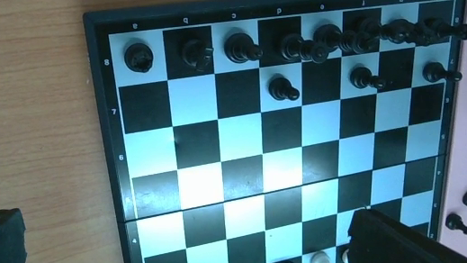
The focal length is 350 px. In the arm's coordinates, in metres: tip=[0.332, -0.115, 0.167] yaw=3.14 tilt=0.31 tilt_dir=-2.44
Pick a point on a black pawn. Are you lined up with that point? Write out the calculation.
Black pawn: pixel (435, 71)
Going straight down, the gripper lands at: (135, 109)
Gap right in the image ≈ 0.226 m
Gap up in the image ≈ 0.018 m
Image right, in the arm's axes = (cos(yaw), sin(yaw)) = (cos(3.14), sin(3.14)) = (-1.000, 0.002)
Image up, in the arm's axes = (-sin(yaw), cos(yaw)) = (-0.002, -1.000)
Move = gap right × image right + gap up × image up = 0.226 × (-1.000, 0.002) + 0.018 × (-0.002, -1.000) = (-0.226, -0.018) m
New position = tip + move = (0.332, -0.115) + (-0.226, -0.018) = (0.106, -0.133) m
Length of the move = √((-0.226)² + (-0.018)²) = 0.227 m
Lined up (within 0.02 m)? 0.227 ≥ 0.02, so no
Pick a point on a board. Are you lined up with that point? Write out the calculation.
Board: pixel (237, 181)
Going straight down, the gripper lands at: (135, 109)
Gap right in the image ≈ 0.071 m
Gap up in the image ≈ -0.058 m
Image right, in the arm's axes = (cos(yaw), sin(yaw)) = (cos(3.14), sin(3.14)) = (-1.000, 0.002)
Image up, in the arm's axes = (-sin(yaw), cos(yaw)) = (-0.002, -1.000)
Move = gap right × image right + gap up × image up = 0.071 × (-1.000, 0.002) + (-0.058) × (-0.002, -1.000) = (-0.071, 0.058) m
New position = tip + move = (0.332, -0.115) + (-0.071, 0.058) = (0.261, -0.057) m
Length of the move = √((-0.071)² + 0.058²) = 0.092 m
Lined up (within 0.02 m)? 0.092 ≥ 0.02, so no
